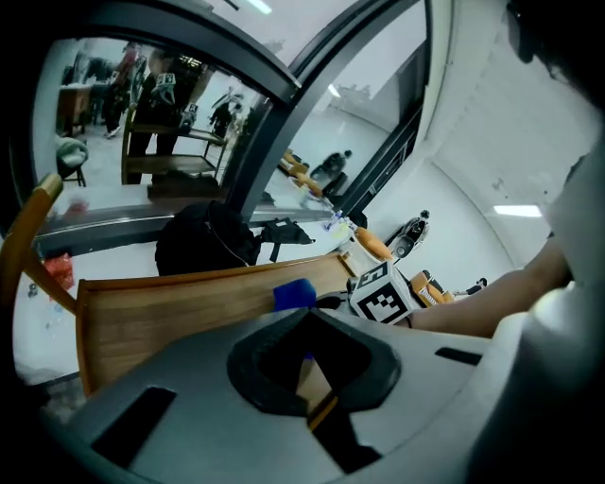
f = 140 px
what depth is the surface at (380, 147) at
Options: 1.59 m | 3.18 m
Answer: 1.59 m
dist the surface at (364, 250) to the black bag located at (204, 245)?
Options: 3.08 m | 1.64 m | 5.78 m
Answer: 1.64 m
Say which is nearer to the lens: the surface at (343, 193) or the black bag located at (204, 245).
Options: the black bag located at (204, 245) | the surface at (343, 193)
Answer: the black bag located at (204, 245)
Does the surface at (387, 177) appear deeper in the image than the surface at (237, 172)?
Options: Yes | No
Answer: Yes
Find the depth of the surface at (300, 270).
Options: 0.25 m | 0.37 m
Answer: 0.37 m
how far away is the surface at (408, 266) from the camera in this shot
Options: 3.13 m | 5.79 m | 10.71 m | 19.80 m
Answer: 3.13 m
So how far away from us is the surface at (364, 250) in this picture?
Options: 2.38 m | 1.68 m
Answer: 1.68 m
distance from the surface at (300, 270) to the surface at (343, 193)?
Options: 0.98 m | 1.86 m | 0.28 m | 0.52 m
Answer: 1.86 m
